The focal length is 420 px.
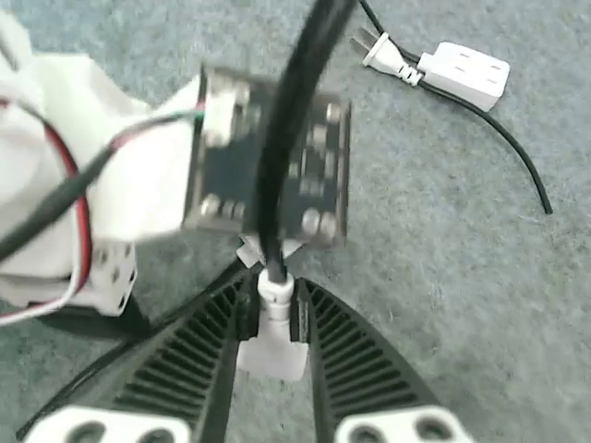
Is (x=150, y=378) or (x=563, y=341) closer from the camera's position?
(x=150, y=378)

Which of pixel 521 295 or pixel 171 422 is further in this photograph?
pixel 521 295

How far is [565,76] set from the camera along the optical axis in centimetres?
32.7

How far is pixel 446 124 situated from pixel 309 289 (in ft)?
0.691

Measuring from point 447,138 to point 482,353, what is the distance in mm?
139

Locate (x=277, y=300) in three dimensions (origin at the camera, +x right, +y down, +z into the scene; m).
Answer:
(-0.004, 0.024, 0.122)

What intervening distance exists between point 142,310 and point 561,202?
276 mm

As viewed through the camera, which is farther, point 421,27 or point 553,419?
point 421,27

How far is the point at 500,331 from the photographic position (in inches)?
9.82

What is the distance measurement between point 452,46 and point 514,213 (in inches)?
4.76

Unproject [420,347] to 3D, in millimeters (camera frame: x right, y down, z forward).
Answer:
(73, 74, 238)

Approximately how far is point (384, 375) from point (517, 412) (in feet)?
0.651

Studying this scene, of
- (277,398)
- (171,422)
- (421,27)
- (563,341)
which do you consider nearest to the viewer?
(171,422)

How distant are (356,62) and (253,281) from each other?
222 mm

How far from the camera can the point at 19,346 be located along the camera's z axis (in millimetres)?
199

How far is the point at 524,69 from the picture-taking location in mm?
321

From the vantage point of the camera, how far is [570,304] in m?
0.264

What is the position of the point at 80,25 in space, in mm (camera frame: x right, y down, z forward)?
(-132, -120, 263)

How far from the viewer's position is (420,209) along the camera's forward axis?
0.264m

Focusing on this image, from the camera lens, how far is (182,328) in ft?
0.331

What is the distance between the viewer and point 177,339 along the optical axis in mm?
97

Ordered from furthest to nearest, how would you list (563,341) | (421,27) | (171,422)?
(421,27)
(563,341)
(171,422)

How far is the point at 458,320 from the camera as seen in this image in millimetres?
247
